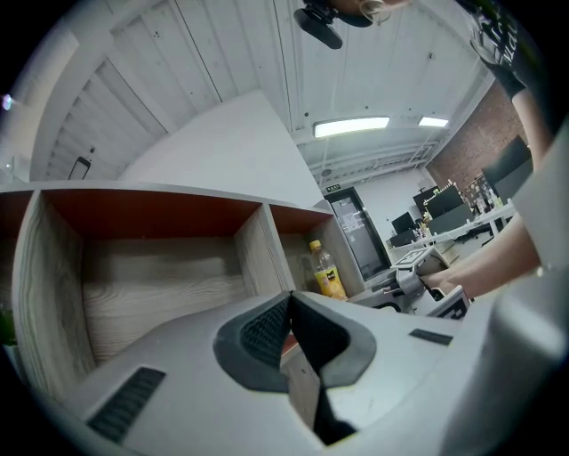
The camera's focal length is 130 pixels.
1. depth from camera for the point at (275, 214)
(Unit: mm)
265 millimetres
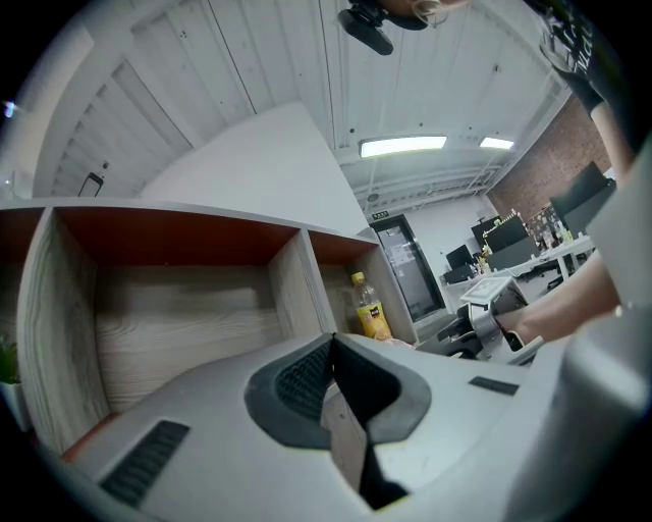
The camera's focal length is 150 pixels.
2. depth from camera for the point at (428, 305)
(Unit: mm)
2850 millimetres
